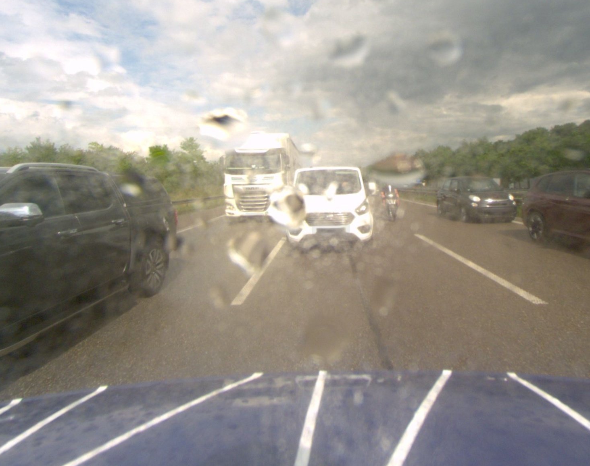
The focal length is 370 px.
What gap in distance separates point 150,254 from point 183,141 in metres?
53.6

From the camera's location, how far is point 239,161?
17.1 m

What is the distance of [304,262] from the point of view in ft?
26.0

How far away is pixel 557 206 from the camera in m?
7.23

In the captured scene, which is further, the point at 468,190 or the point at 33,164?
the point at 33,164

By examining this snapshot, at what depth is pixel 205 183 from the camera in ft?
179

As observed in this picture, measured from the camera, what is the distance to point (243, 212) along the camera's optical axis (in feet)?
50.5

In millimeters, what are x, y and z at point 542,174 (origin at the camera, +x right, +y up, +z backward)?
(44705, 10453, -62106)

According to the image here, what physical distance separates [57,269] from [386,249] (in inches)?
274

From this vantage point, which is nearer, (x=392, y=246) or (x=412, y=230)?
(x=392, y=246)

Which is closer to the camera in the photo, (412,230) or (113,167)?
(412,230)

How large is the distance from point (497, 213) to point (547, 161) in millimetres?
63191

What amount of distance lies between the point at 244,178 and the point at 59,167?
1746 centimetres

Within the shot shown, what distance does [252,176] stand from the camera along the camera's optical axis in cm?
1512

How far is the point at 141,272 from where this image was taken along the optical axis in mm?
5224

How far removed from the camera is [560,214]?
7.17m

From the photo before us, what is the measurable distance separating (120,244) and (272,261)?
12.5ft

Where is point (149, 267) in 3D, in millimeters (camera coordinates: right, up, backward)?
(-2039, -458, -5515)

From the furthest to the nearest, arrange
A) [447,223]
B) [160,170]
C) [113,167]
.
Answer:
1. [160,170]
2. [113,167]
3. [447,223]

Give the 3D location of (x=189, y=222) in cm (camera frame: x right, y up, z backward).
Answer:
(-490, 57, -1783)

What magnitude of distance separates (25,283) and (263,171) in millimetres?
14299

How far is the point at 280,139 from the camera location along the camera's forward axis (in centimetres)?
1543

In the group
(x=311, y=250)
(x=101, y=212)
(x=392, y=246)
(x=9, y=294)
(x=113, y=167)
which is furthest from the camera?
(x=113, y=167)
